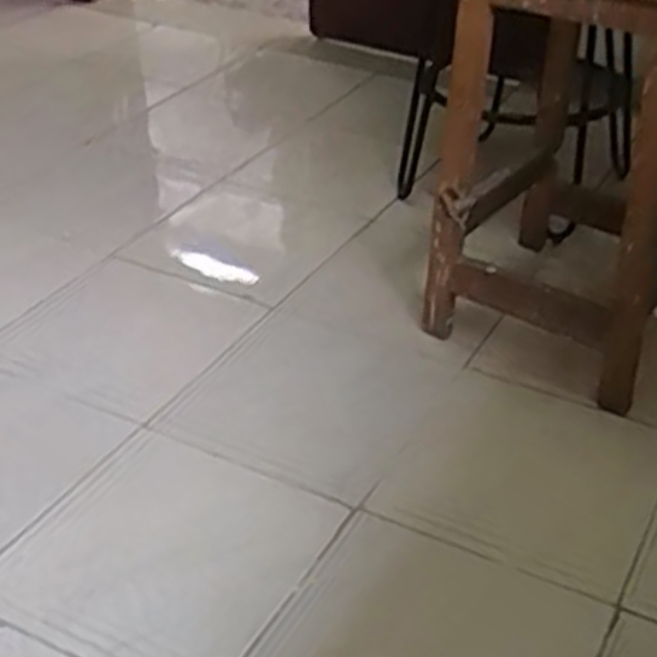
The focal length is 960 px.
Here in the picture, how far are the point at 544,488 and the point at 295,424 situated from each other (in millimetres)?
327

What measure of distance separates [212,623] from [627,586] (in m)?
0.44

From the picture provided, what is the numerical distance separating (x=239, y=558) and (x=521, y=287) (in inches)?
20.95

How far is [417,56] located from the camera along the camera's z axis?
2.07 meters

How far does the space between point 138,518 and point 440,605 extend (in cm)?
35.2

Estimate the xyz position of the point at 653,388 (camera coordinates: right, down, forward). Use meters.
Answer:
(0.671, 0.123, 1.940)

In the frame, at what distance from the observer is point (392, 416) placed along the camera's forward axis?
1243 millimetres

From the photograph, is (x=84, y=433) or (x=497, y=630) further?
(x=84, y=433)

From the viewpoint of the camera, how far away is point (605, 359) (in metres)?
1.21

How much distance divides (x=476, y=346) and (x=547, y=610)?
45.1 cm

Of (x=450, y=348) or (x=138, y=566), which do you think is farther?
(x=450, y=348)

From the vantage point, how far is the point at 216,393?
4.329ft

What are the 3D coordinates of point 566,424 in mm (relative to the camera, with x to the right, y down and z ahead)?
(315, 127, 1247)

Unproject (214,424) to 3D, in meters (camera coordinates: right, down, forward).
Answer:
(-0.147, 0.125, 1.254)

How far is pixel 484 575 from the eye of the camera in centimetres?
102.1

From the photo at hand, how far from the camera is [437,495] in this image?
3.674 ft

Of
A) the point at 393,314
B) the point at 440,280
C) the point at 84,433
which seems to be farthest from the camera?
the point at 393,314

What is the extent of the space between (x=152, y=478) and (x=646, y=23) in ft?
2.47

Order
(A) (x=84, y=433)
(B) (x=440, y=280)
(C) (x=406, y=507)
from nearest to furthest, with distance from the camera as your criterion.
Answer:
(C) (x=406, y=507)
(A) (x=84, y=433)
(B) (x=440, y=280)

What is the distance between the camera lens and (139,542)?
1.06 meters

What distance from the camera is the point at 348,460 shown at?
3.823 feet

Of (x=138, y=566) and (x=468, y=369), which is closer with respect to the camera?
(x=138, y=566)

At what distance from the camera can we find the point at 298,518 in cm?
108.1
